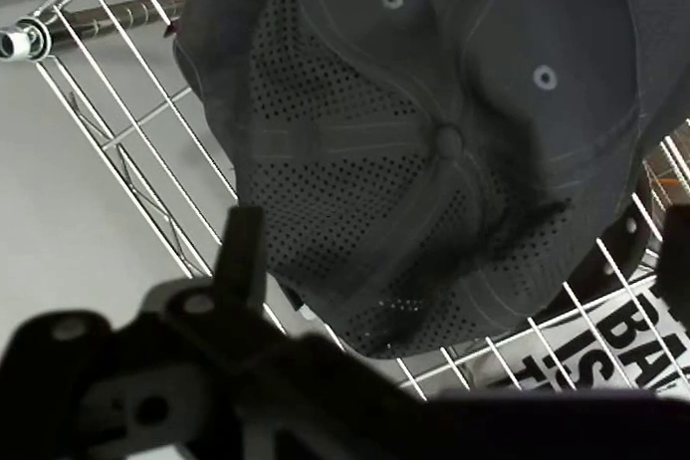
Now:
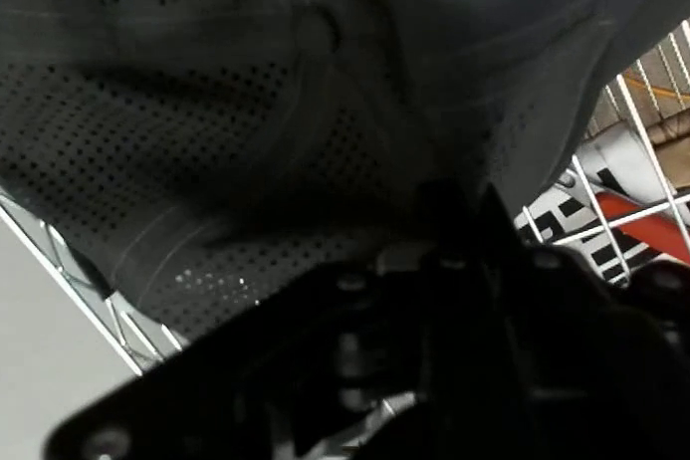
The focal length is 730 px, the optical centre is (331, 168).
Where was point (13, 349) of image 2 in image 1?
hidden
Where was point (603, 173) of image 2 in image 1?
hidden
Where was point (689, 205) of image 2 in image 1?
out of view
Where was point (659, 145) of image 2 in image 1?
out of view
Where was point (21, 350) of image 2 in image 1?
hidden
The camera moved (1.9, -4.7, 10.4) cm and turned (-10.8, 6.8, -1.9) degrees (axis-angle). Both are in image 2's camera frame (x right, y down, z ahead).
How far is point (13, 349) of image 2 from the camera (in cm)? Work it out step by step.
Match in image 1: hidden, so can't triangulate
Depth by eye ~ 67.9 cm
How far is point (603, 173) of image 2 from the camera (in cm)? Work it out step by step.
Match in image 1: hidden, so can't triangulate
Depth by eye ~ 60.2 cm
